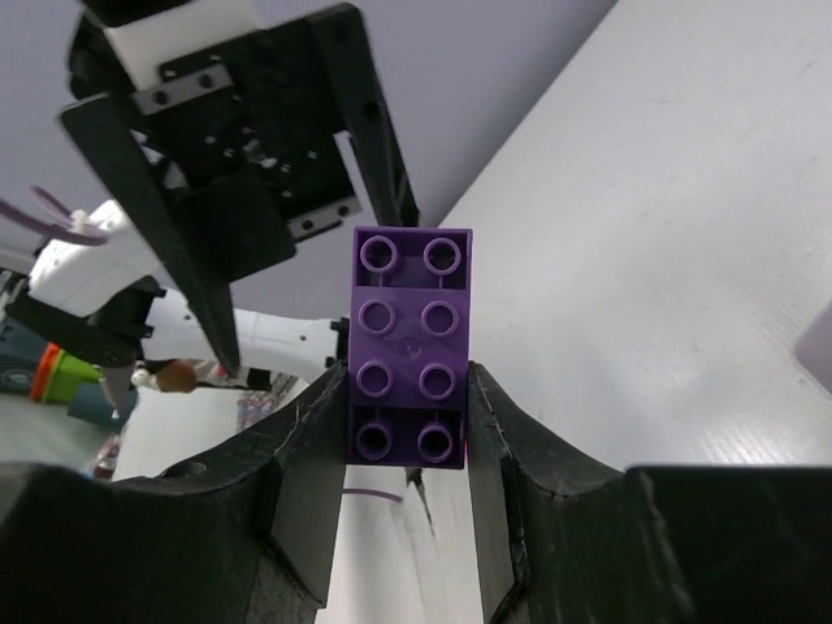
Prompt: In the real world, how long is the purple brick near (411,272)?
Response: approx. 62 mm

